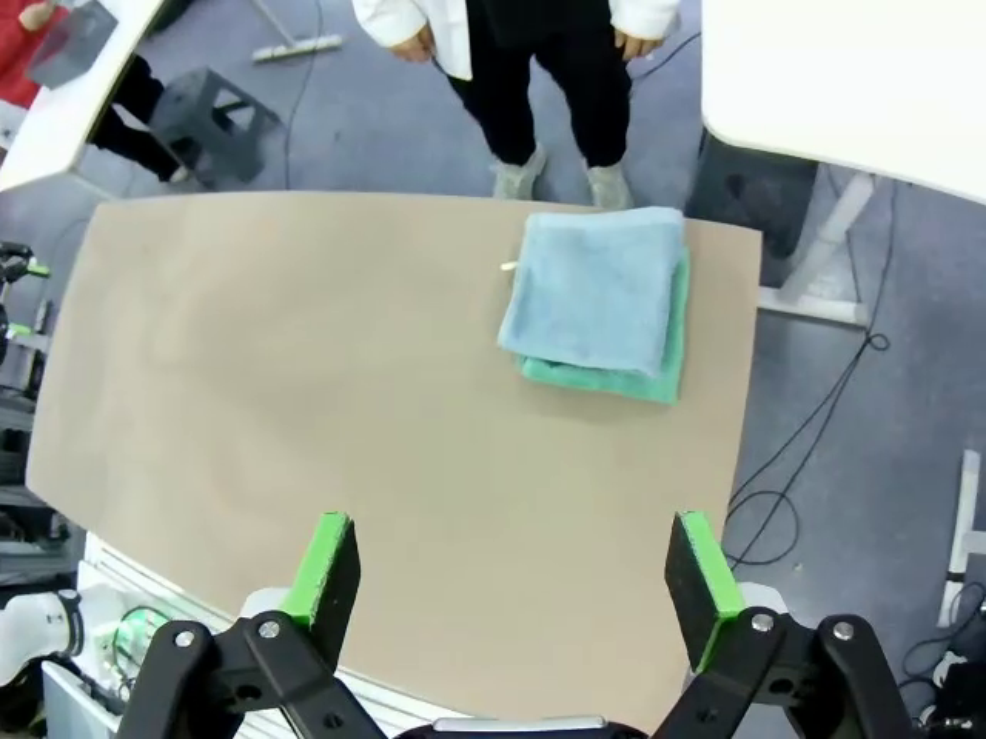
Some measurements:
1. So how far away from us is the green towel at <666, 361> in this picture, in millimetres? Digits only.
559
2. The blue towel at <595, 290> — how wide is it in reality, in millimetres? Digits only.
169
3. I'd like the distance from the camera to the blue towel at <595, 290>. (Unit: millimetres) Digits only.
583
